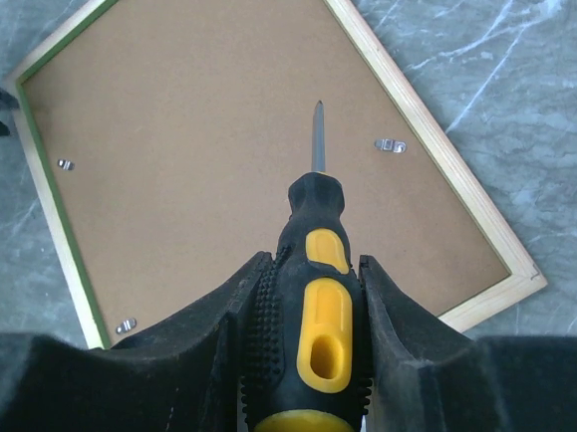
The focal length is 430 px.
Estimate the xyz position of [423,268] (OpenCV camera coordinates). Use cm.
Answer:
(9.1, 3.5, 28.6)

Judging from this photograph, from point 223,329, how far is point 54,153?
434 millimetres

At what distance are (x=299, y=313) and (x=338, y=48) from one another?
0.284m

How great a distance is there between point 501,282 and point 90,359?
0.882 ft

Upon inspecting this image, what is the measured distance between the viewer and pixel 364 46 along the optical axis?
0.320m

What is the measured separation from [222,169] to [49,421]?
330 mm

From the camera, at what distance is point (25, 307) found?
449mm

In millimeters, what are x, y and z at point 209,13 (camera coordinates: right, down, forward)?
(-69, -181, 391)

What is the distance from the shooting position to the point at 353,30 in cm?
32.6

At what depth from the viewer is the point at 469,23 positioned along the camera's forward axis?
30.4cm

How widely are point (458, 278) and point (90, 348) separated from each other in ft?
1.024

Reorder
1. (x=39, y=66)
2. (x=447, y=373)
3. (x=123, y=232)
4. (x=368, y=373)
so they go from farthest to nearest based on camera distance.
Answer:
(x=39, y=66) → (x=123, y=232) → (x=368, y=373) → (x=447, y=373)

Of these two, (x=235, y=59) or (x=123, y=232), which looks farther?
(x=123, y=232)

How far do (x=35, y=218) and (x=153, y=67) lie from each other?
197 mm

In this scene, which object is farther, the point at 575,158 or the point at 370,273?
the point at 575,158

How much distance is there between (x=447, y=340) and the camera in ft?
0.241

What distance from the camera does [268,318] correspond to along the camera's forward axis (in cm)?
10.2

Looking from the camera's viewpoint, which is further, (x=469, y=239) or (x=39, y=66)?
(x=39, y=66)

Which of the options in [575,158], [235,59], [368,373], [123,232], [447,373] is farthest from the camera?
[123,232]

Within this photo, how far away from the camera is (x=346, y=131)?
321mm

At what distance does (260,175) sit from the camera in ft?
1.136

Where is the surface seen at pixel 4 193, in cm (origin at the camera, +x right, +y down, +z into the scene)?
(-29.7, -2.4, 48.5)

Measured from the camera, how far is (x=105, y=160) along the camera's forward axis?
1.371 feet
